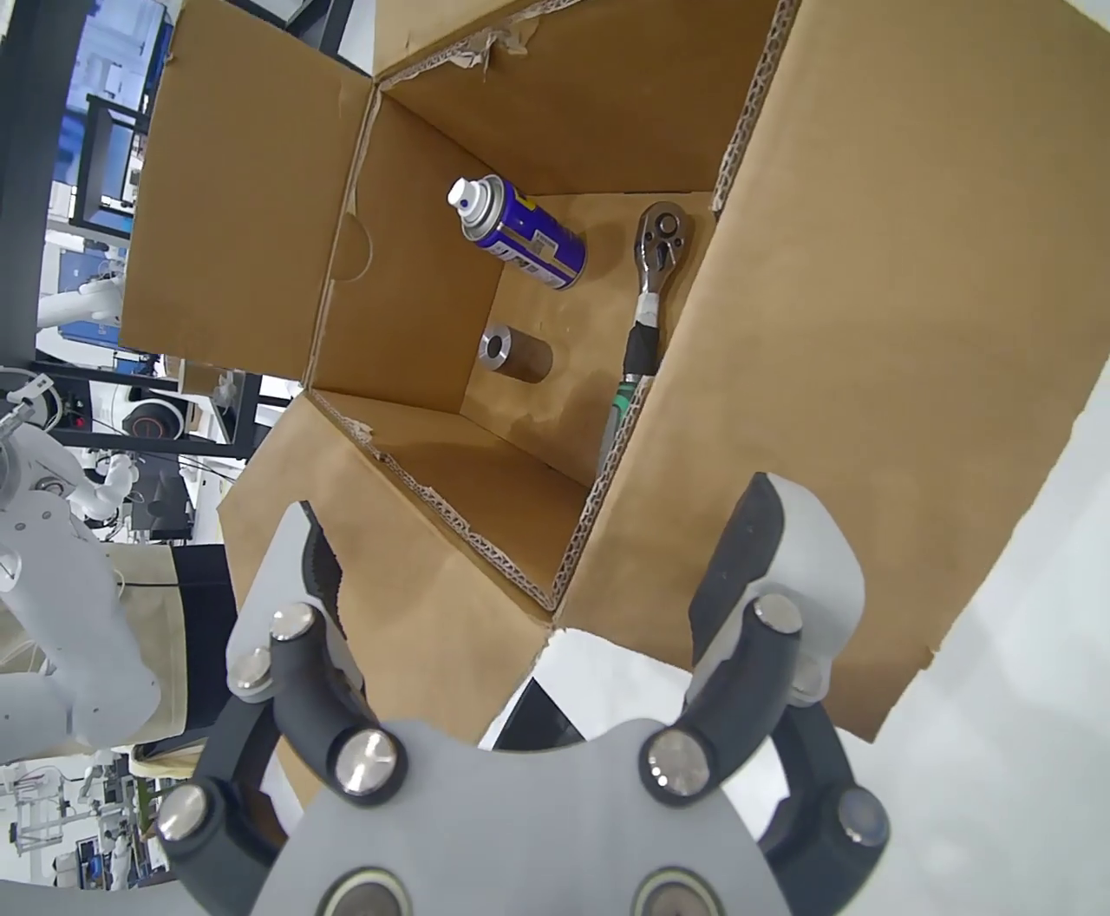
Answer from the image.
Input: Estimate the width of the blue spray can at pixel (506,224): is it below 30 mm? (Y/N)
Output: N
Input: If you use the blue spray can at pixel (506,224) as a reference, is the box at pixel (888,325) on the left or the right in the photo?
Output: right
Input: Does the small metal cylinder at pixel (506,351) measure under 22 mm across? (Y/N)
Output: N
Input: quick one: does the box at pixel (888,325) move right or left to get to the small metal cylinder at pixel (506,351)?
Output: left
